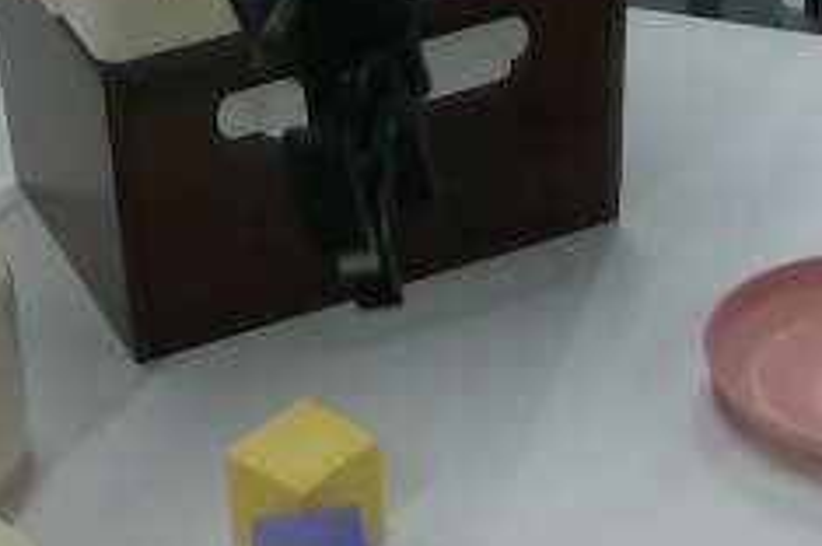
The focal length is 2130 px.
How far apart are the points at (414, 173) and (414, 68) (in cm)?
5.1
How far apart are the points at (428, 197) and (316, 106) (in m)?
0.128
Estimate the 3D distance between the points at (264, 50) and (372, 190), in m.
0.077
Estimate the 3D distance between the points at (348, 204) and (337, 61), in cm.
6.1
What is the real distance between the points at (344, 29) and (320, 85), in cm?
2.8
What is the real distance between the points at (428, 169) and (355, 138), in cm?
10.5
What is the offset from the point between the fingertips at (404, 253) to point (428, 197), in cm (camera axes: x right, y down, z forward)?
1.5, -2.6, 3.2
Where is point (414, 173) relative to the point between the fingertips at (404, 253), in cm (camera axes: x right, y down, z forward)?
0.7, -3.8, 2.6
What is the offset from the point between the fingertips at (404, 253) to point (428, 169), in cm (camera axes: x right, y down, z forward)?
1.4, -4.0, 2.3
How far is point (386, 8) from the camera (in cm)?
90.2
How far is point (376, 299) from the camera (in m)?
0.942
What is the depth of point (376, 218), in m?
0.922
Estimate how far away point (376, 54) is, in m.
0.905
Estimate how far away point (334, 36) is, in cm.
89.7
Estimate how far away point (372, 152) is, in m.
0.927
